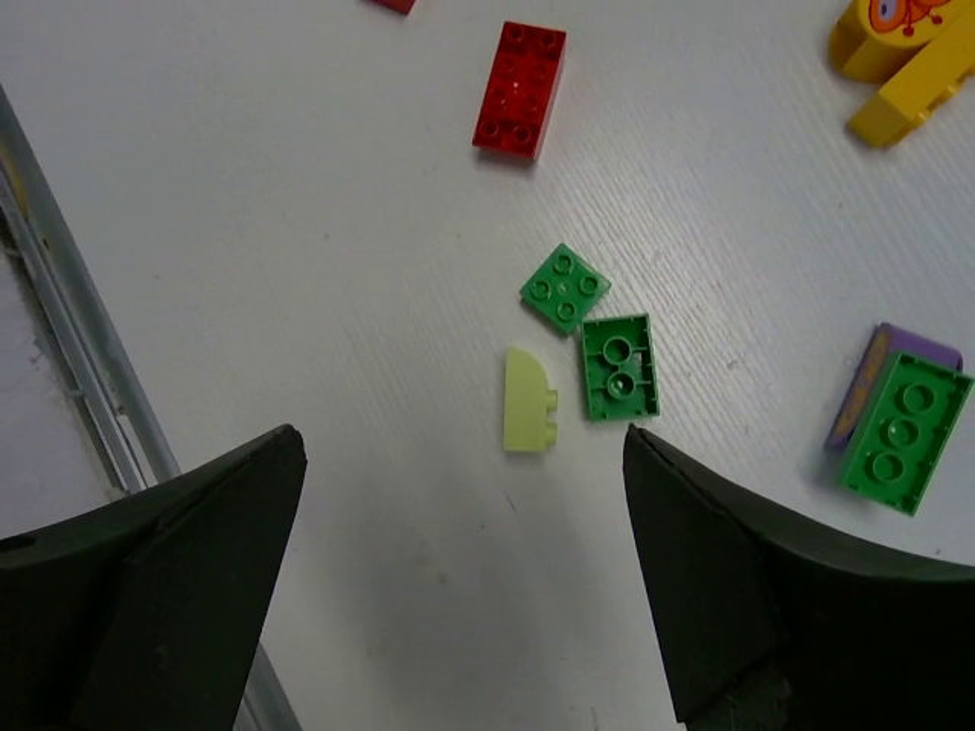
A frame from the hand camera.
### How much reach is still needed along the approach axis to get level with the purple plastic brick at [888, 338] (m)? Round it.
0.10 metres

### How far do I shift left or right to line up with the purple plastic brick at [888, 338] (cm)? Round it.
right by 18 centimetres

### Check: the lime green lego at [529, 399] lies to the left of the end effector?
no

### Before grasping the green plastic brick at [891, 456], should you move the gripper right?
yes

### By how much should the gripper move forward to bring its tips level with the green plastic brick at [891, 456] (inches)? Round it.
2 inches

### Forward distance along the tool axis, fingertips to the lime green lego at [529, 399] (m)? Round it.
0.08 metres

